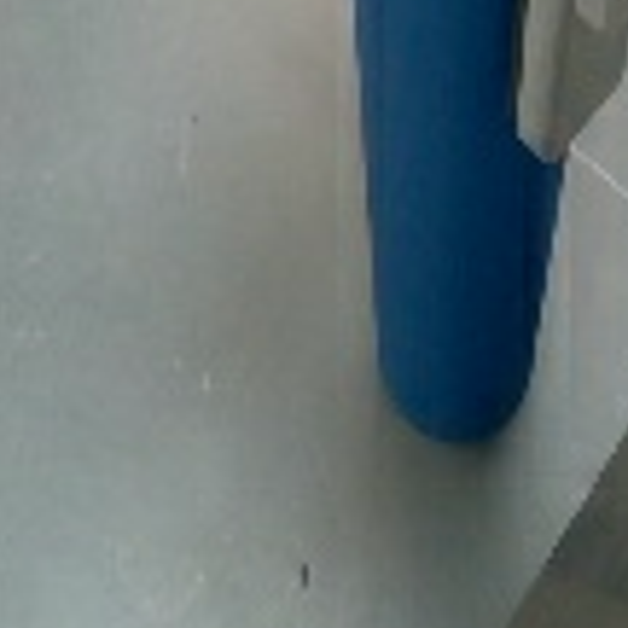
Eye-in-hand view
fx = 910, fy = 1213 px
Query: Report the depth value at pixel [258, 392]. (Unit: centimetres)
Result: 23.6cm.
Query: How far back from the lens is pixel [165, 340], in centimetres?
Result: 24.5cm.
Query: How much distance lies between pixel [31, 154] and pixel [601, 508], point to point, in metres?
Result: 0.176m.
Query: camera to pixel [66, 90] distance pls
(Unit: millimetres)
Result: 280mm.
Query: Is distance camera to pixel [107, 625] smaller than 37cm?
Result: Yep.
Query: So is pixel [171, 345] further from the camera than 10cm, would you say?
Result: Yep.
